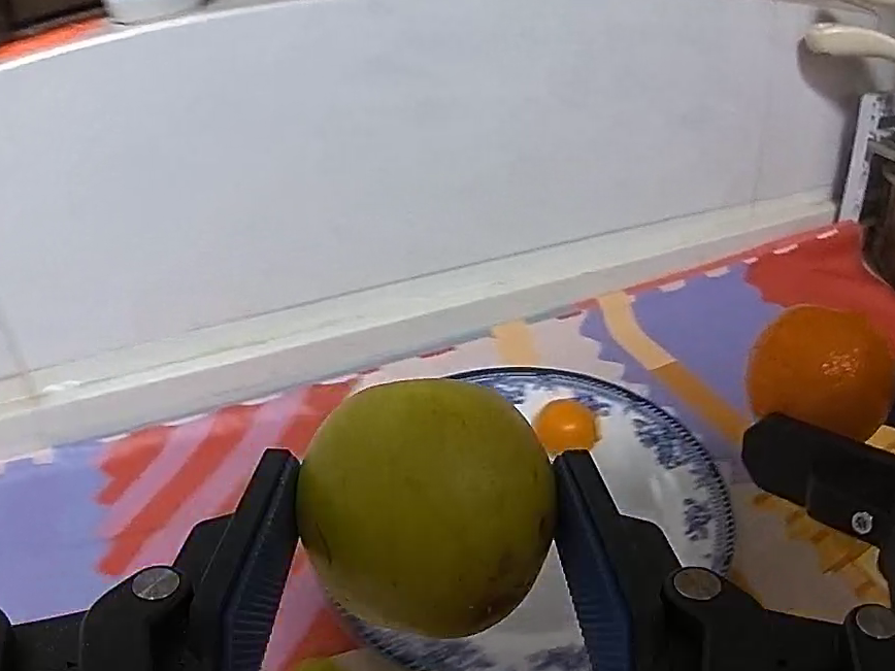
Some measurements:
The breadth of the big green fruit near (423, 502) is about 4.3 cm.
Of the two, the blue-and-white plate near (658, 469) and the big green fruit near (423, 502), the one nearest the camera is the big green fruit.
